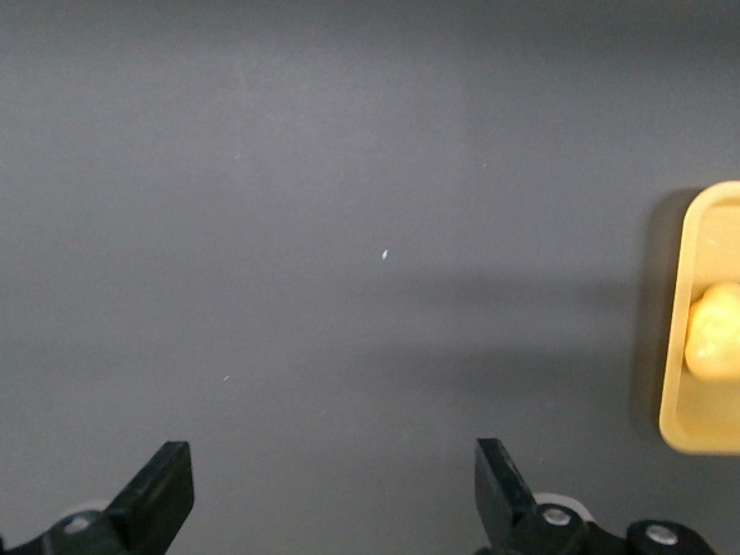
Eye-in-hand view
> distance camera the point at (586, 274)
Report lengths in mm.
479 mm.
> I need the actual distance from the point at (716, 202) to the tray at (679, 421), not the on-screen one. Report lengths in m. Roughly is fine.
0.22 m.
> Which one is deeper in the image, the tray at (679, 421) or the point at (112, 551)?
The tray at (679, 421).
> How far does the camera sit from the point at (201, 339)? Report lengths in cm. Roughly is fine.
52 cm.
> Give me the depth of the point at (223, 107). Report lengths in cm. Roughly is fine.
47 cm.
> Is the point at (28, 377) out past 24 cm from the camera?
Yes.
